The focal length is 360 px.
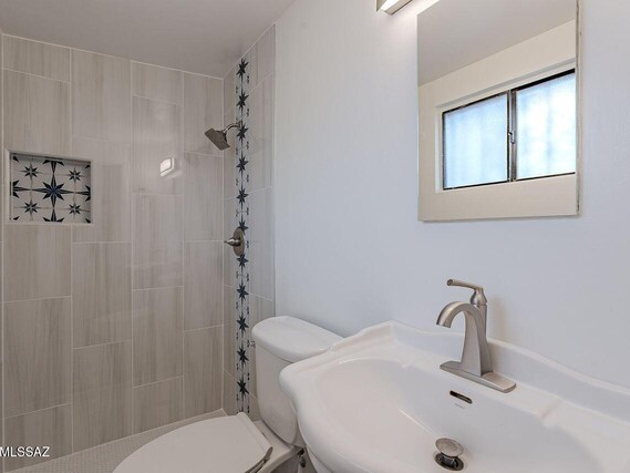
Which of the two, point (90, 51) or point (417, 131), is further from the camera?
point (90, 51)

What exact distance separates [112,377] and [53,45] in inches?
70.9

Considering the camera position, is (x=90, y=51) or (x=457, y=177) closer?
(x=457, y=177)

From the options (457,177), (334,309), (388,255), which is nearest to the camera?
(457,177)

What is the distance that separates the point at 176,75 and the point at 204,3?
0.71 metres

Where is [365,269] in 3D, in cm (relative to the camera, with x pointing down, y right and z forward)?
(11, 17, 117)

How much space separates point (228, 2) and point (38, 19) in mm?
899

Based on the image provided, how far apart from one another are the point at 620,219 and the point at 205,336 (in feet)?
6.95

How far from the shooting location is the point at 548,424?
2.14 feet

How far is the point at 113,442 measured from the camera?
77.4 inches

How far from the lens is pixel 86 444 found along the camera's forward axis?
1.91 m

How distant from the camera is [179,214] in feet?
7.06

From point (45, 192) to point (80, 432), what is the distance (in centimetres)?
130

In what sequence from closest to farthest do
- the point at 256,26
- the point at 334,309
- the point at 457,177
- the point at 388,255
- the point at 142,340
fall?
1. the point at 457,177
2. the point at 388,255
3. the point at 334,309
4. the point at 256,26
5. the point at 142,340

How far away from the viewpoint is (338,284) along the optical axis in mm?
1294

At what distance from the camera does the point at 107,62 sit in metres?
1.95

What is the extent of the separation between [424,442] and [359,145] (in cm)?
86

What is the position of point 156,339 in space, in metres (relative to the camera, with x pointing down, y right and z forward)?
(0.61, -0.94, 2.09)

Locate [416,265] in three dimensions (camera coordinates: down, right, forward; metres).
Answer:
(0.08, 0.29, 1.01)

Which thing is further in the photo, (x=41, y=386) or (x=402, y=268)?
(x=41, y=386)

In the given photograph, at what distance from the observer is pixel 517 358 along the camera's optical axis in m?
0.78

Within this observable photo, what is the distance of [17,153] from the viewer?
5.81 feet

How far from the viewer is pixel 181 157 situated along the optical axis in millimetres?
2154
